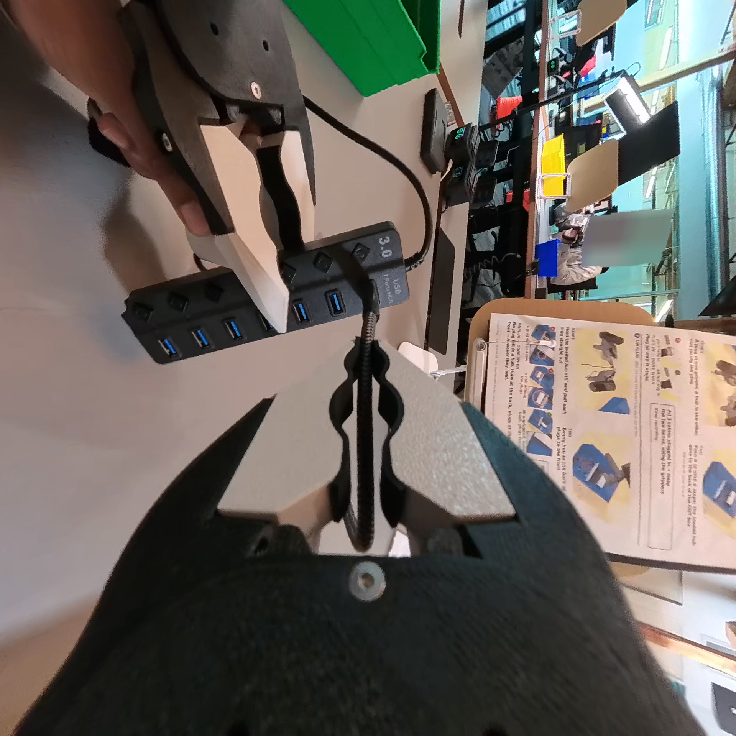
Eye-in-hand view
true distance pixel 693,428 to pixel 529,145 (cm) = 213.2
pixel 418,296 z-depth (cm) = 57.0
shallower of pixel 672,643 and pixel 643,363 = pixel 643,363
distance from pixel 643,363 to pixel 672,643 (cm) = 703.2
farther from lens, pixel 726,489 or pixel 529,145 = pixel 529,145
